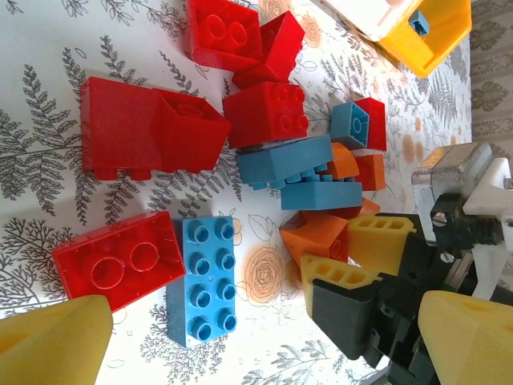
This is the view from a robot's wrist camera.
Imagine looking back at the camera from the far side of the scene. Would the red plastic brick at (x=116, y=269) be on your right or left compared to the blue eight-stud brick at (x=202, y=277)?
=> Right.
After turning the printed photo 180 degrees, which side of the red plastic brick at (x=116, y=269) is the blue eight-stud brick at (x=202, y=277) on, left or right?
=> Left.
